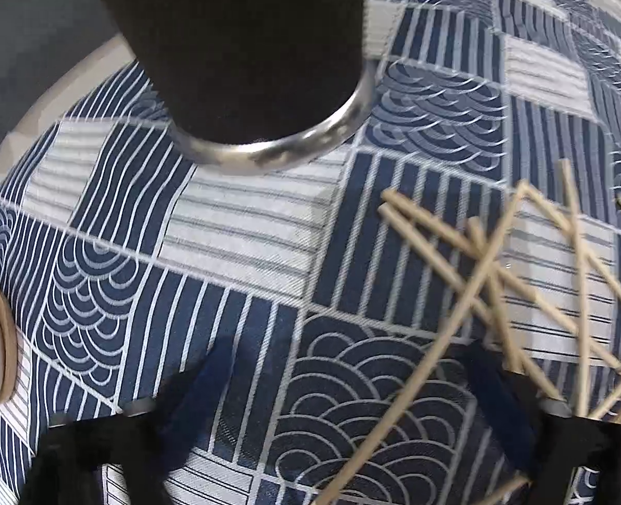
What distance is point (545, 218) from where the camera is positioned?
0.12m

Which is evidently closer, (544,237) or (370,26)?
(544,237)

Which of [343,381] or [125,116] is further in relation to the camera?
[125,116]

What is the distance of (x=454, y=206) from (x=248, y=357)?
0.355 ft

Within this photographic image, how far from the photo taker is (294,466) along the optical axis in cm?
10.5

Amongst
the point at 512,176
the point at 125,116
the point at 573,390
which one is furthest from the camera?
the point at 125,116

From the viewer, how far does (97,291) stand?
0.447ft

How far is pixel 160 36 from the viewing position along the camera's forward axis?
7.9 centimetres

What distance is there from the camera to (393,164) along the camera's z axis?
5.42 inches

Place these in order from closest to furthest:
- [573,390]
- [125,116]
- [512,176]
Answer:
1. [573,390]
2. [512,176]
3. [125,116]

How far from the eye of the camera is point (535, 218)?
0.402ft

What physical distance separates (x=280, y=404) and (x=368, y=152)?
11.5 cm

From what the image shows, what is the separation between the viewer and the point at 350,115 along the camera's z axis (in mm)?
144

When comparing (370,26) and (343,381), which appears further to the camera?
(370,26)

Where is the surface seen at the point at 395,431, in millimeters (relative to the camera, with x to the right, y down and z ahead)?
(31, 69, 105)

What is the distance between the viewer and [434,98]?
0.15 metres

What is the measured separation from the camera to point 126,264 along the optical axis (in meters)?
0.14

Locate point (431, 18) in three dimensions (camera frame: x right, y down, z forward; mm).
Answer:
(81, -168, 170)

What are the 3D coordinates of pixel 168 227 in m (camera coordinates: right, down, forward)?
(-0.068, -0.012, 0.141)

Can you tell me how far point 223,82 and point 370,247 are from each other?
8.7 centimetres

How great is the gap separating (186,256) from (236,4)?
0.10 m

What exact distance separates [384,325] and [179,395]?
0.08 m

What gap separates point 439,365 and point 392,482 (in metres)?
0.05
